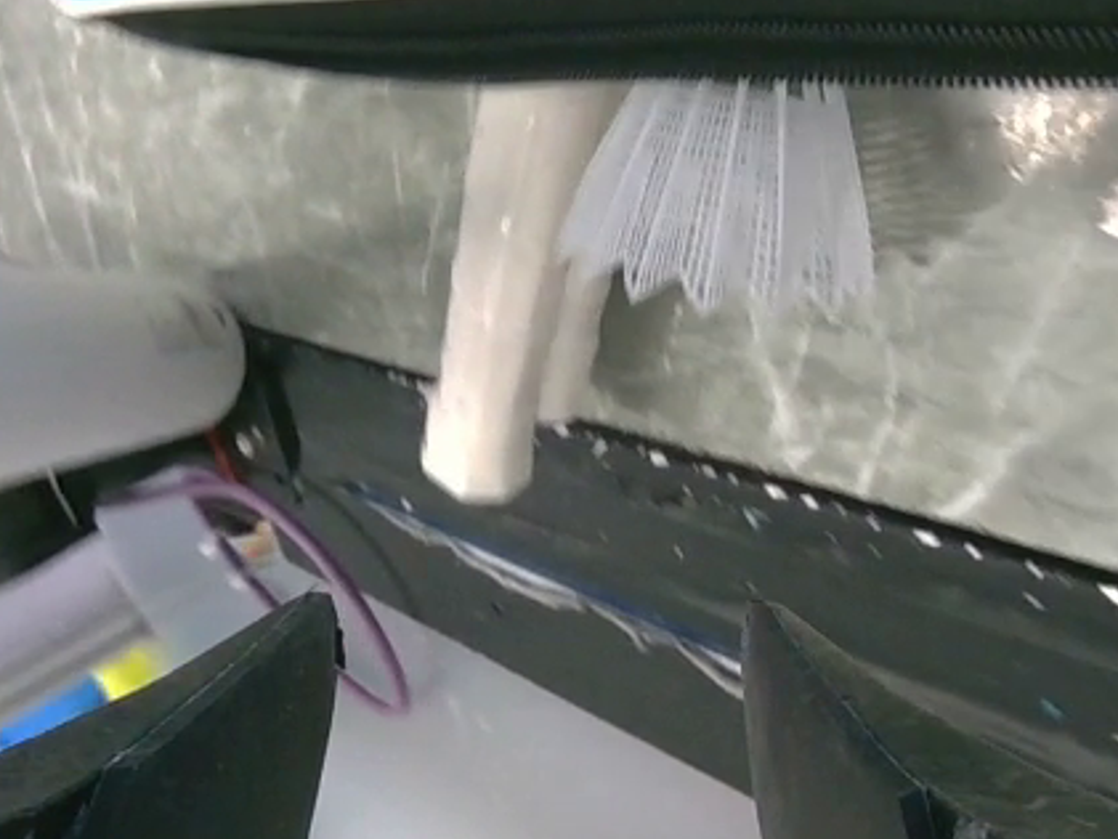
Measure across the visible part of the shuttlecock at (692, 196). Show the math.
Physical size ~ 5.3 cm
Opposite edges: (574, 196), (861, 196)
Apparent size = 861 - 574 = 287 px
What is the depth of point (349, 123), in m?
0.321
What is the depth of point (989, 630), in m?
0.234
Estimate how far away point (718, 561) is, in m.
0.290
